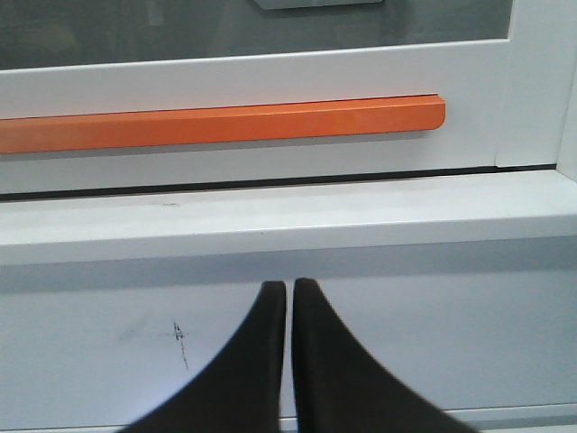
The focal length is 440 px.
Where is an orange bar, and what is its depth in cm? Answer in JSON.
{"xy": [225, 124], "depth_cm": 35.7}
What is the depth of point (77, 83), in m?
0.36
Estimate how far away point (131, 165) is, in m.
0.38
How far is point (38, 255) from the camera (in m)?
0.34
